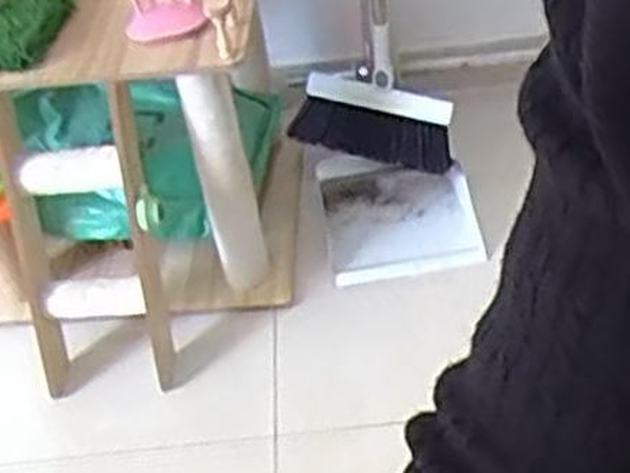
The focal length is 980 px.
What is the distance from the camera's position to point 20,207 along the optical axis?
133.4 centimetres

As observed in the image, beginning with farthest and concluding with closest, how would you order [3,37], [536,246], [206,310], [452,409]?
1. [206,310]
2. [3,37]
3. [452,409]
4. [536,246]

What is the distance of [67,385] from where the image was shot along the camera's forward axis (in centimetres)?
132.6

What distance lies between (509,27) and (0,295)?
35.57 inches

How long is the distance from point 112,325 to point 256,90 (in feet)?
1.56

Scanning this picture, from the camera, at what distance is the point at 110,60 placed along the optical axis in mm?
1256

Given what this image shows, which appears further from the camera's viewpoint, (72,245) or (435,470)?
(72,245)

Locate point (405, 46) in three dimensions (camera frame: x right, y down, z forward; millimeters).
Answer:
(136, -287, 1490)

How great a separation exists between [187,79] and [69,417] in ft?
1.56

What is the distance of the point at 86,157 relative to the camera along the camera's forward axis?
1.21 metres

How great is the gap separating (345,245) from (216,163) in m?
0.28

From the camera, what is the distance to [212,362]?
1.36m

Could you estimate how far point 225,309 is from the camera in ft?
4.65

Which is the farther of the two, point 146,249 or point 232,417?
point 146,249

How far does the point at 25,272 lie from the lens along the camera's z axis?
1.44 meters

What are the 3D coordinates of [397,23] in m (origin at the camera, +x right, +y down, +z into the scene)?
(0.122, -0.313, 1.452)

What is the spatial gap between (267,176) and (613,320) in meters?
1.29

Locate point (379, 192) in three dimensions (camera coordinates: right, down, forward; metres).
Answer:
(0.103, -0.071, 1.567)

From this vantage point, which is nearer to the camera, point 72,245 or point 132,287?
point 132,287

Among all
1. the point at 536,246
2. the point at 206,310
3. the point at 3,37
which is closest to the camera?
the point at 536,246

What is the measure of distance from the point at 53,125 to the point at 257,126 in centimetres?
31.8

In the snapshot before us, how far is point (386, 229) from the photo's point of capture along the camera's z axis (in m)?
1.51

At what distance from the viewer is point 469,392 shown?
13.28 inches
